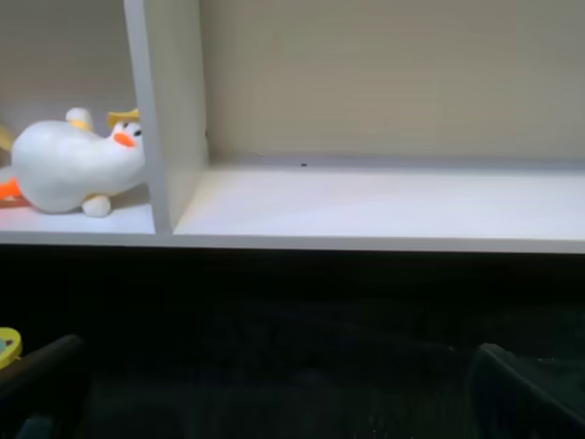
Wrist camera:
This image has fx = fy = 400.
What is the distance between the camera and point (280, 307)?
Roughly 35.3 cm.
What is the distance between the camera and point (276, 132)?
Roughly 46.3 cm.
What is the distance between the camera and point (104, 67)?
Roughly 40.1 cm.
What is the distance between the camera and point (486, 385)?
Roughly 8.9 cm.
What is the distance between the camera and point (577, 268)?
Roughly 37.0 cm.
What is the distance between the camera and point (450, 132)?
Roughly 47.1 cm.
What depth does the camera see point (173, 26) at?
Roughly 31.2 cm.
